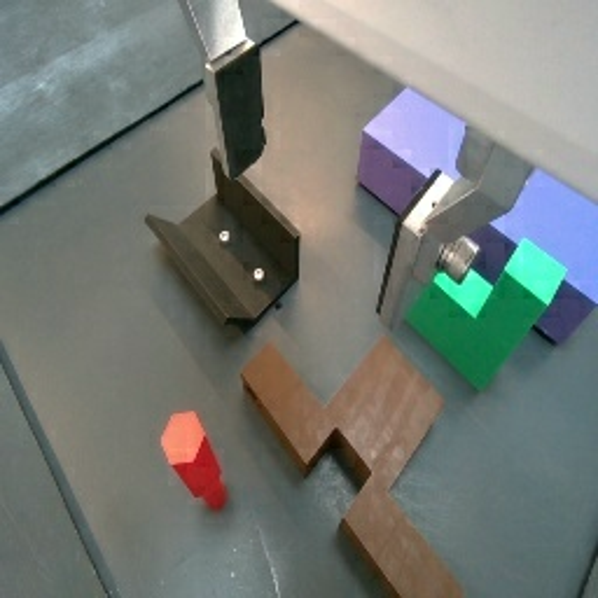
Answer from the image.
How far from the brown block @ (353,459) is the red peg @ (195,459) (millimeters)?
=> About 125 millimeters.
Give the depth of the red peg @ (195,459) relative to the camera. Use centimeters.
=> Looks like 18 centimeters.
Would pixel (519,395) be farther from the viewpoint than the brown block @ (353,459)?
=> yes
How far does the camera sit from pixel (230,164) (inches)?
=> That's 6 inches.
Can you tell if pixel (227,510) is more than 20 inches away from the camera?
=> no
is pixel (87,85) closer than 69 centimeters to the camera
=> yes
